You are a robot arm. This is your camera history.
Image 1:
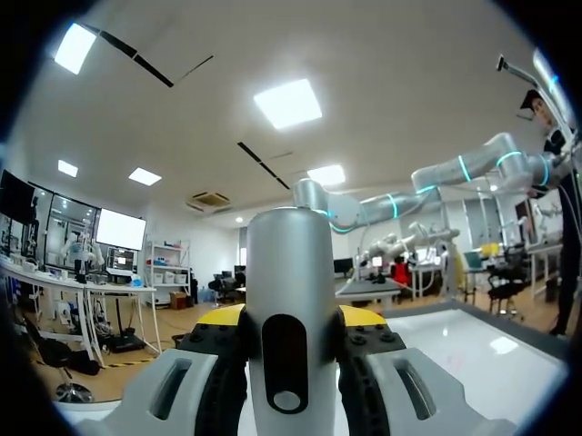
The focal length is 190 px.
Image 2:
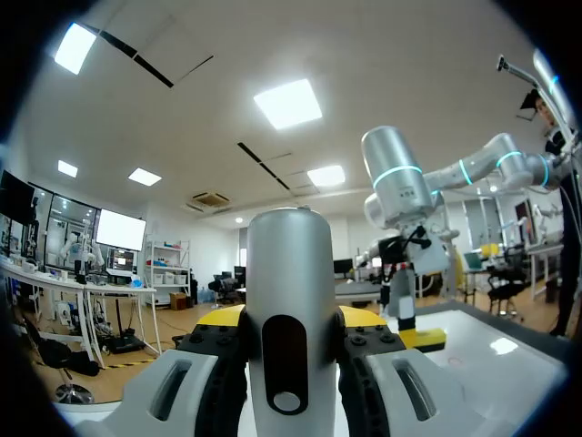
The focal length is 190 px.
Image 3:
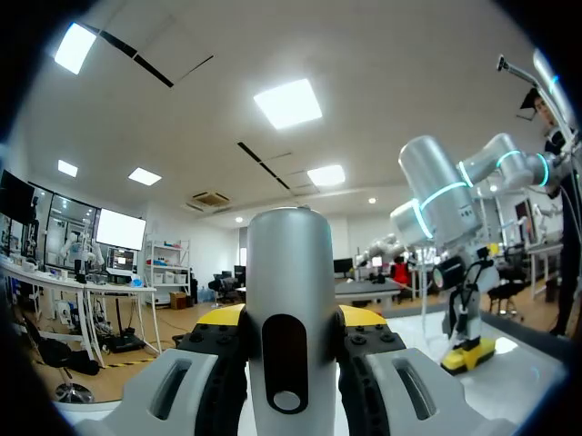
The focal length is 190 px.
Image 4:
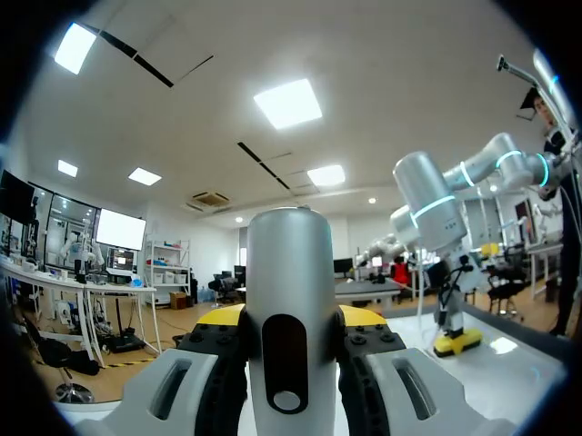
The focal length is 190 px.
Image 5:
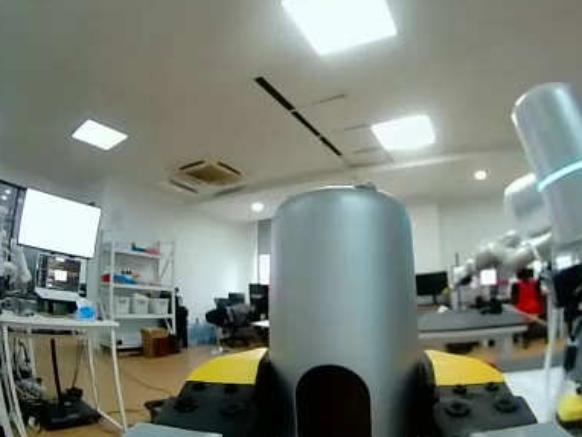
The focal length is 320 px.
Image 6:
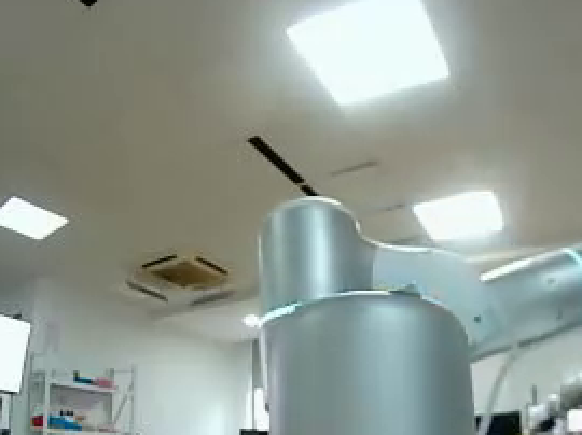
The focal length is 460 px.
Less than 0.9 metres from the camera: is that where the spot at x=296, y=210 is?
yes

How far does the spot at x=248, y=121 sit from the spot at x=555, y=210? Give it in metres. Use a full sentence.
The Euclidean distance from the spot at x=555, y=210 to the spot at x=248, y=121 measures 2.38 metres.

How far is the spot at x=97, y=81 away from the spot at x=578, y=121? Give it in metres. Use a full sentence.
The spot at x=97, y=81 and the spot at x=578, y=121 sit about 2.69 metres from each other.

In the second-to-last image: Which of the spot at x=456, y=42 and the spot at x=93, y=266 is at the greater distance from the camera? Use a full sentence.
As for the spot at x=456, y=42 and the spot at x=93, y=266, the farther away is the spot at x=93, y=266.

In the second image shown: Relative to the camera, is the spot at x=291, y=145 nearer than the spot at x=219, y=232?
yes

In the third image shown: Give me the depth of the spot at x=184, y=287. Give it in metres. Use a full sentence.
The distance between the camera and the spot at x=184, y=287 comes out to 4.19 metres.

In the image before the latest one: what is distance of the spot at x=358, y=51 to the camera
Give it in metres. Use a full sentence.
The distance from the camera to the spot at x=358, y=51 is 2.15 metres.

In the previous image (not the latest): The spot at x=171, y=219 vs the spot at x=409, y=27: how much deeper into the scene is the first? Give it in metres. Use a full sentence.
The spot at x=171, y=219 is more remote from the camera than the spot at x=409, y=27 by 3.47 metres.

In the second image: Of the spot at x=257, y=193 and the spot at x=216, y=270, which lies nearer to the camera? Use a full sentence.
Of the spot at x=257, y=193 and the spot at x=216, y=270, the camera is closer to the spot at x=257, y=193.

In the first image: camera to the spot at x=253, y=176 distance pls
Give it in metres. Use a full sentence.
The picture puts the spot at x=253, y=176 at a depth of 3.37 metres.

